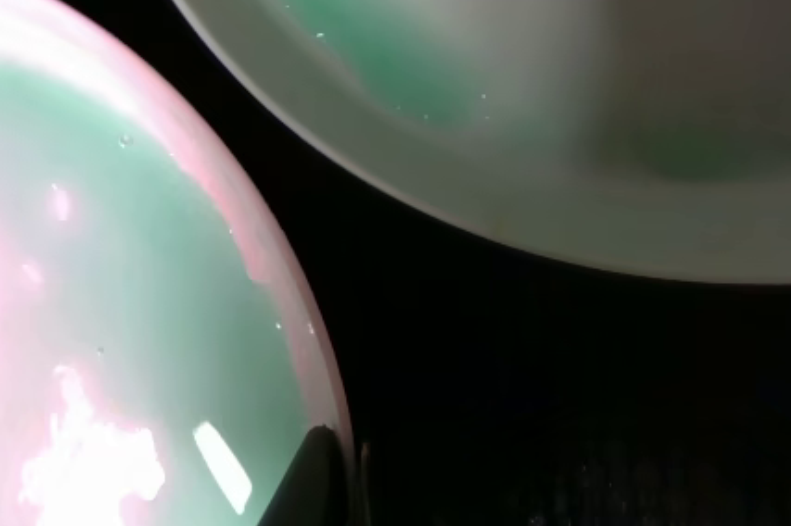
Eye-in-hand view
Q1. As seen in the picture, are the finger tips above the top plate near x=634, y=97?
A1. no

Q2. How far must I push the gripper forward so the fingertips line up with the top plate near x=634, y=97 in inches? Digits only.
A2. 0.8

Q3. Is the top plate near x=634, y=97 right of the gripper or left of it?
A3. right

